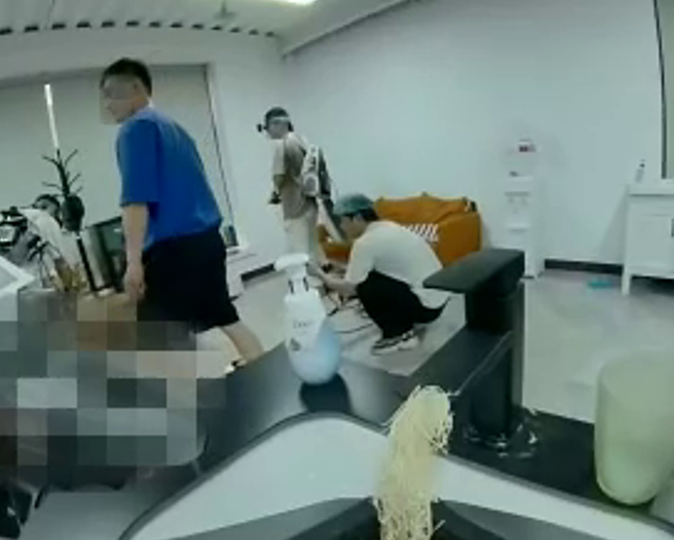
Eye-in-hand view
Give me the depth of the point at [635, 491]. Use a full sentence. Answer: In camera coordinates, the point at [635, 491] has a depth of 0.19 m.
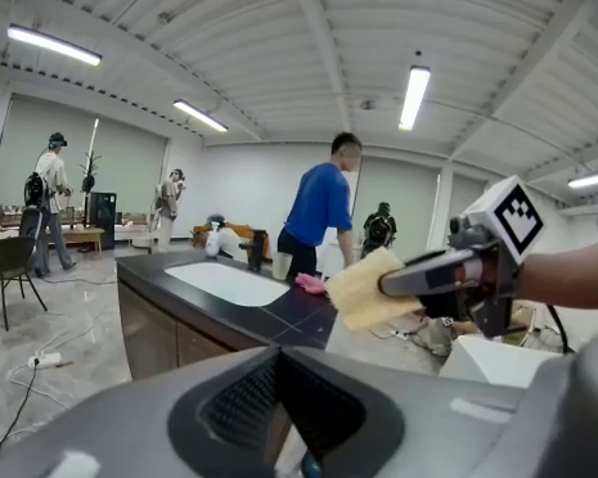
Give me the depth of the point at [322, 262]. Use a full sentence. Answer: In camera coordinates, the point at [322, 262] has a depth of 3.91 m.
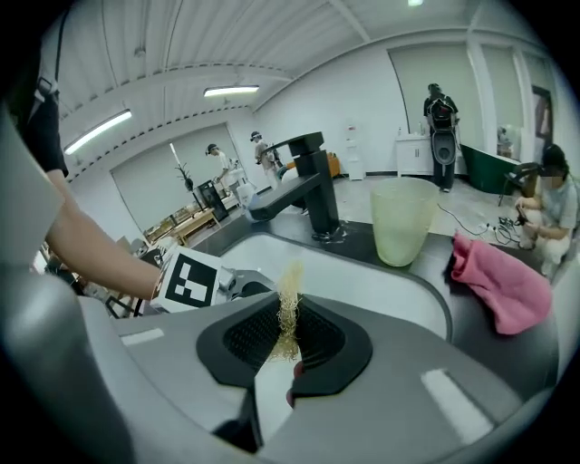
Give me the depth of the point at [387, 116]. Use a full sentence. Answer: In camera coordinates, the point at [387, 116] has a depth of 1.88 m.
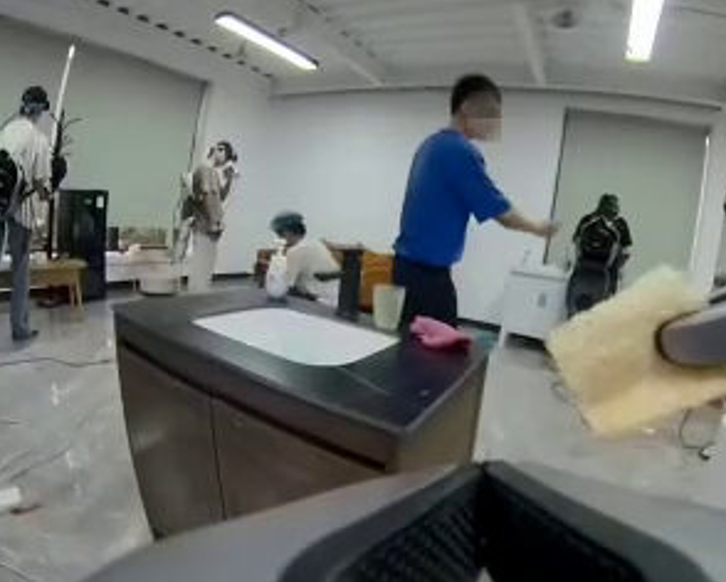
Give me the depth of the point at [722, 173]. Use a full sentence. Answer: In camera coordinates, the point at [722, 173] has a depth of 2.41 m.
